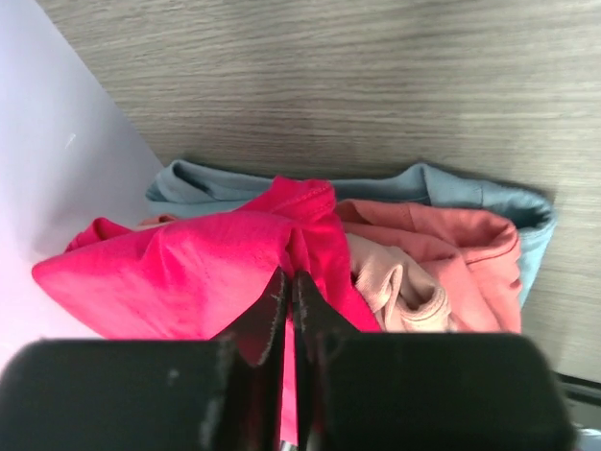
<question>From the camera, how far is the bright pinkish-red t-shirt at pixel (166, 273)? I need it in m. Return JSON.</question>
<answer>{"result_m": 0.194}</answer>
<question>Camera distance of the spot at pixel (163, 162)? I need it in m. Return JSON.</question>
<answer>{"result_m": 0.264}</answer>
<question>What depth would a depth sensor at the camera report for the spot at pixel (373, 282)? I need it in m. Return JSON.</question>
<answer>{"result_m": 0.157}</answer>
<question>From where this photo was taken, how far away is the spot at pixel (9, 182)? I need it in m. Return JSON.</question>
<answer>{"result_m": 0.227}</answer>
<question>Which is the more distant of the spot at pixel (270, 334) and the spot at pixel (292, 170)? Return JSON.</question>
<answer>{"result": "spot at pixel (292, 170)"}</answer>
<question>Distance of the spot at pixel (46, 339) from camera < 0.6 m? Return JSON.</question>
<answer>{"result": true}</answer>
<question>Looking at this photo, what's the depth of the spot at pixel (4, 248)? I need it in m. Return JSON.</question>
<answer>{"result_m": 0.229}</answer>
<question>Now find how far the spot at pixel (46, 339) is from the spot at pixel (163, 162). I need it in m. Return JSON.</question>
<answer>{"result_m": 0.148}</answer>
